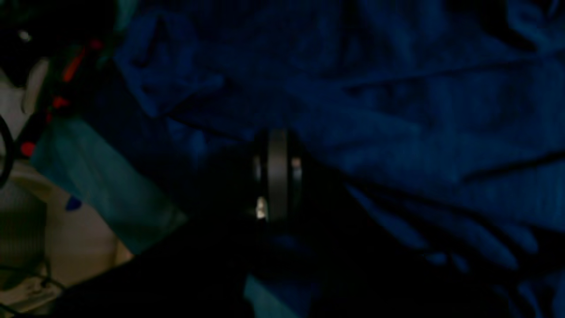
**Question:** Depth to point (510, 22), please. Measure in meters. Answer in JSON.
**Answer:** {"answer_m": 0.112}

